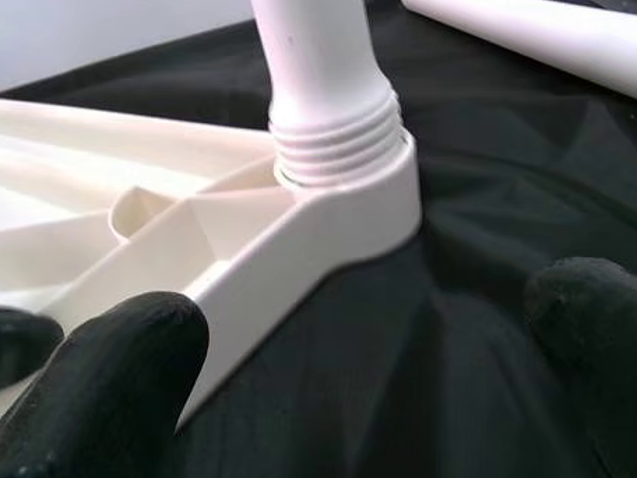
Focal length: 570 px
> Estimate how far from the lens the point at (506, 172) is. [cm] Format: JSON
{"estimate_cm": 27.0}
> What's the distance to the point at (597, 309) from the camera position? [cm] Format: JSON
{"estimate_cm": 8.3}
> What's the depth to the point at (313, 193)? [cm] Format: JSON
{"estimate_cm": 21.6}
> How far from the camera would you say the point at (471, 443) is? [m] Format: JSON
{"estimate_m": 0.155}
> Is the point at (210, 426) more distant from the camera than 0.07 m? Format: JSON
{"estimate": true}
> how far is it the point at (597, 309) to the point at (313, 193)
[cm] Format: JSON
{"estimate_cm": 14.2}
